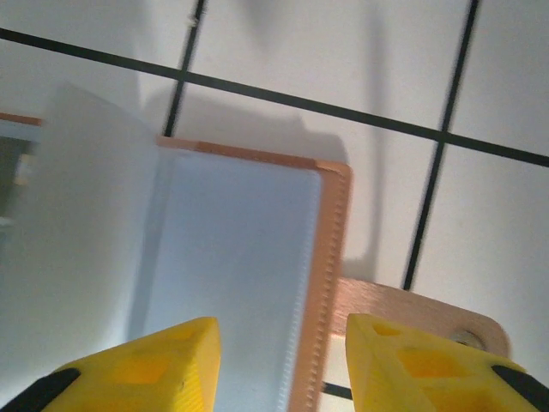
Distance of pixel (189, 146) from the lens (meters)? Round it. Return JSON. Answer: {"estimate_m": 0.13}
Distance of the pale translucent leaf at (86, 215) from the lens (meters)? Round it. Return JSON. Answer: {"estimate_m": 0.12}
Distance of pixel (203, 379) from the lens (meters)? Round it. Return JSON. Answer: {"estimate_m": 0.08}
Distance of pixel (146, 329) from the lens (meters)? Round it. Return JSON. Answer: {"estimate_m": 0.13}
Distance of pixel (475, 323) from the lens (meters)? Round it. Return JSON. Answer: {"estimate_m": 0.12}
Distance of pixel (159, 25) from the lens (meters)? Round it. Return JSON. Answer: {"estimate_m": 0.13}
